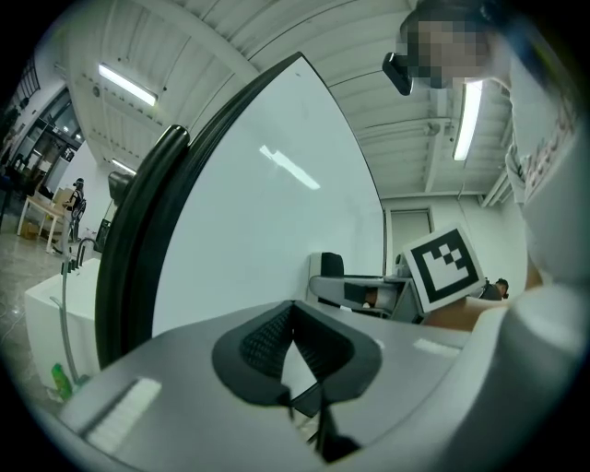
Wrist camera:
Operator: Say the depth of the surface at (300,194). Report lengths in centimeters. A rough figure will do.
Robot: 20
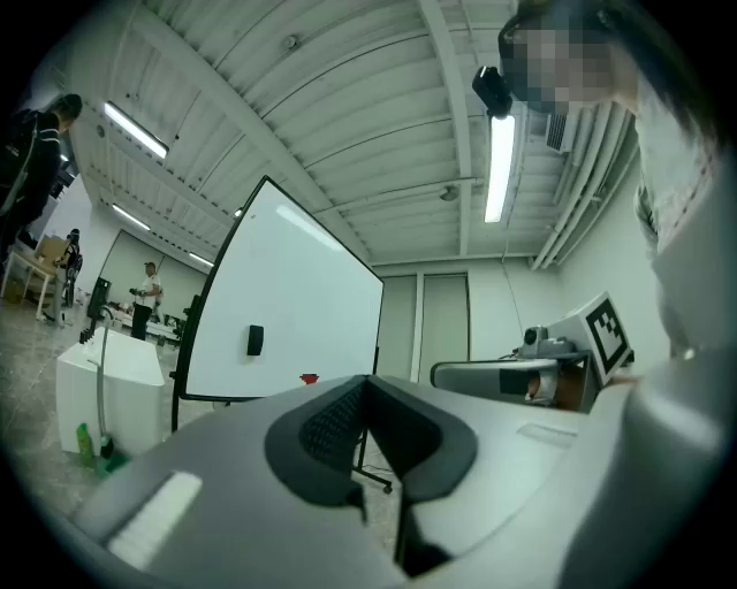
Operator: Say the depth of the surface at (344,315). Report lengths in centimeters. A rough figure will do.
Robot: 101
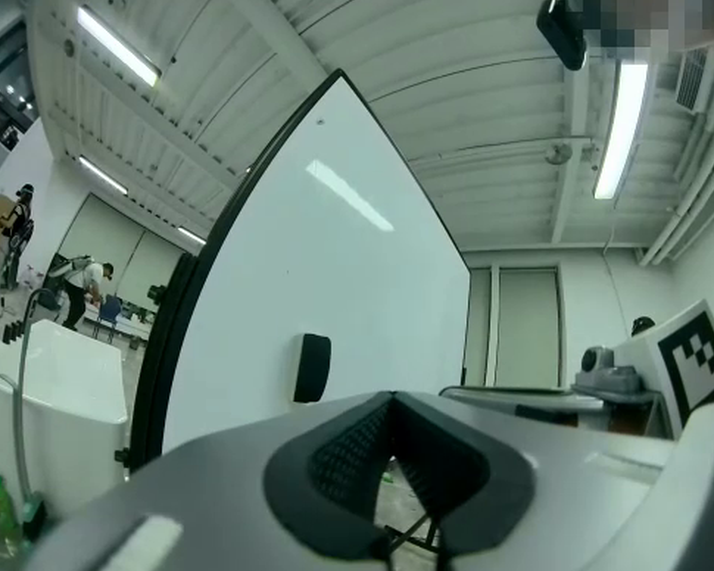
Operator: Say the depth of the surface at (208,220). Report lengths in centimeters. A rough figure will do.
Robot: 426
